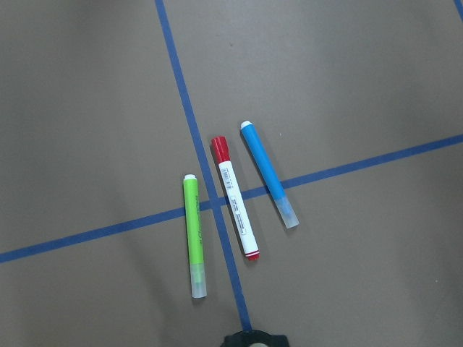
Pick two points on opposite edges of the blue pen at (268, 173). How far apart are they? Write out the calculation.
True span: about 13.6 cm
Edge pixels: (244, 121), (293, 226)
Apparent span = sqrt((293 - 244)^2 + (226 - 121)^2) = 116 px
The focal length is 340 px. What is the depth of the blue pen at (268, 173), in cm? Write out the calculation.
Depth = focal length * true span / apparent span = 340 * 13.6 / 116 = 39.9 cm
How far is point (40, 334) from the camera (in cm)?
35.5
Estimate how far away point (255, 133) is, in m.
0.40
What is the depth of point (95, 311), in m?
0.36
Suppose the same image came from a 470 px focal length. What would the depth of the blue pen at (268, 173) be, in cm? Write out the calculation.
Depth = focal length * true span / apparent span = 470 * 13.6 / 116 = 55.1 cm
